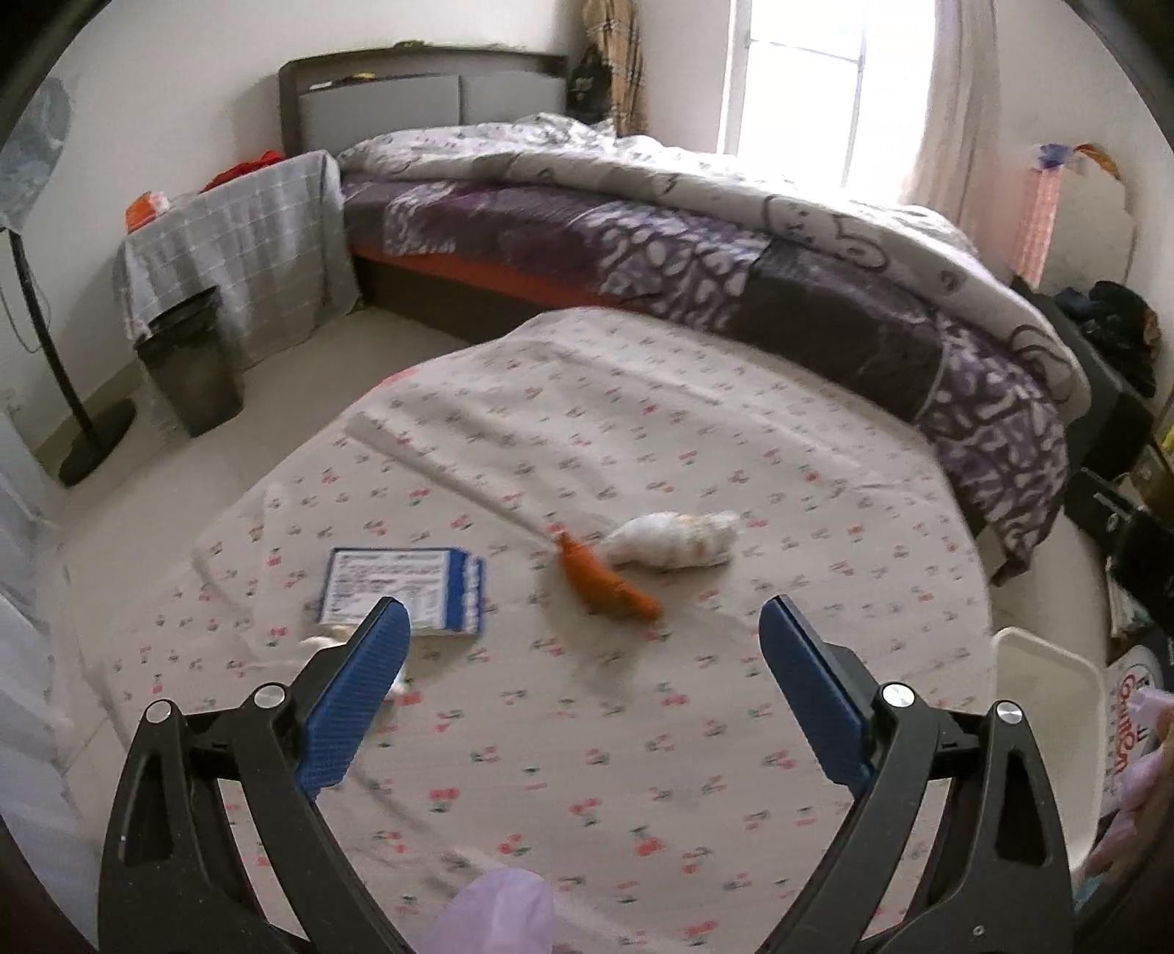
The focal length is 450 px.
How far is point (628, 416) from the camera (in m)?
0.397
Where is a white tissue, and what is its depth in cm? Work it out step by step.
Pixel: (662, 541)
Opposite edges: (604, 540), (734, 540)
Size in pixels = 734 - 604 = 130 px
True size ≈ 8.6 cm
Distance = focal length · true size / size in pixels = 450 · 8.6 / 130 = 29.8 cm
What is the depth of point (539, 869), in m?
0.163
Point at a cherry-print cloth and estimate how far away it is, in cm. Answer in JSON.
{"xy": [642, 766], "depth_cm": 20.5}
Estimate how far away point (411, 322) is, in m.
1.090
